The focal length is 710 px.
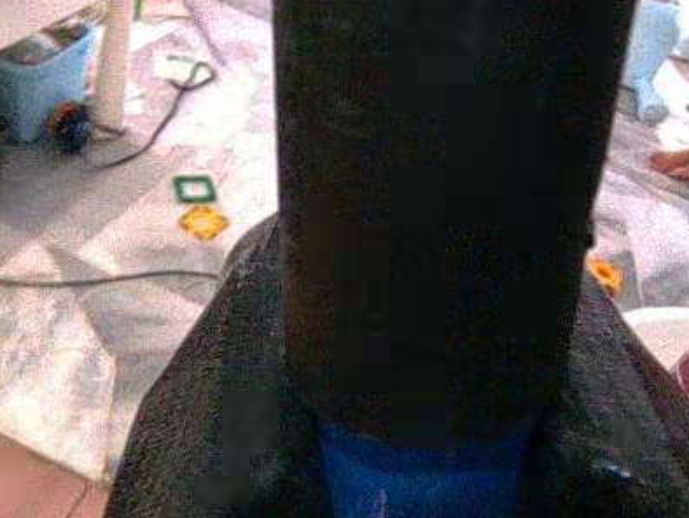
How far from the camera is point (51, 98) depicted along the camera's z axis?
1.19 metres

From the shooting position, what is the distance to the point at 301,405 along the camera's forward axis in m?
0.06

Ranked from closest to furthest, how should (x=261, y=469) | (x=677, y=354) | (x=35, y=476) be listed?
1. (x=261, y=469)
2. (x=35, y=476)
3. (x=677, y=354)

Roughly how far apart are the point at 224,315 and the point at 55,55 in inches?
48.29

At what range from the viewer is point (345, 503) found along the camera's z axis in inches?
2.51

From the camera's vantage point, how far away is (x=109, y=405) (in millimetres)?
910

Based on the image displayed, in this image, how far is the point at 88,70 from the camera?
1263 mm

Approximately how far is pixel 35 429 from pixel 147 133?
0.62 meters

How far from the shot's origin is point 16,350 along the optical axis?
0.92 meters

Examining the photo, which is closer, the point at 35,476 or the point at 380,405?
the point at 380,405

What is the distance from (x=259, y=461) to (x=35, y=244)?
1090 millimetres

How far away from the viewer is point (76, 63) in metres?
1.20

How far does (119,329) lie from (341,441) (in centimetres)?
97.9

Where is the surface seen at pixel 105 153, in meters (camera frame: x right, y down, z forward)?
(-0.422, -0.187, 1.233)

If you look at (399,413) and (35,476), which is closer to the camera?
(399,413)

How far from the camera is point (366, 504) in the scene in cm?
6.3

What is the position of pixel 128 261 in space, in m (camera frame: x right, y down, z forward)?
(-0.327, 0.003, 1.073)

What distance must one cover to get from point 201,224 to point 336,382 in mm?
1138

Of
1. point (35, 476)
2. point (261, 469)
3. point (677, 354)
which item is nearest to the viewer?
point (261, 469)

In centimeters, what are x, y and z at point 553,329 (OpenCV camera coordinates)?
(1.7, 0.6, 5.9)

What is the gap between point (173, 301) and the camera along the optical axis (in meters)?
1.04

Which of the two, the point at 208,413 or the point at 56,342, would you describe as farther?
the point at 56,342

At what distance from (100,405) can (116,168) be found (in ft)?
1.52
